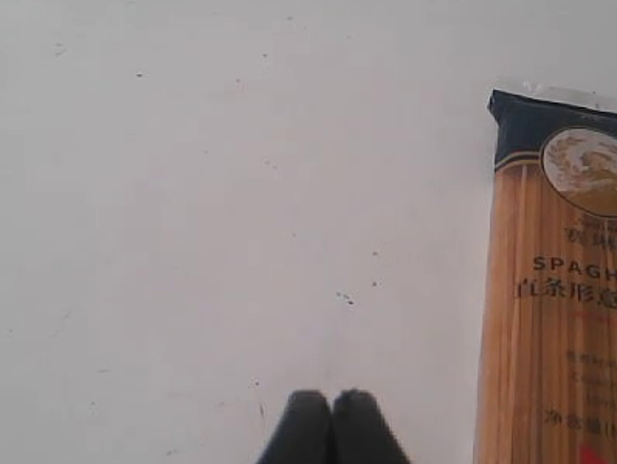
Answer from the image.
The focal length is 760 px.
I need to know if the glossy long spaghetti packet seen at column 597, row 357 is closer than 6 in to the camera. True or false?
False
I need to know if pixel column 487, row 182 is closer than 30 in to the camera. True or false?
True
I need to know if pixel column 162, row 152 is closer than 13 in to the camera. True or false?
False
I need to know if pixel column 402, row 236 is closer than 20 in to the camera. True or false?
True
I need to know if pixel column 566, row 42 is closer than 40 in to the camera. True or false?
True
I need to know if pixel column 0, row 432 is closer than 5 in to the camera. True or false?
False
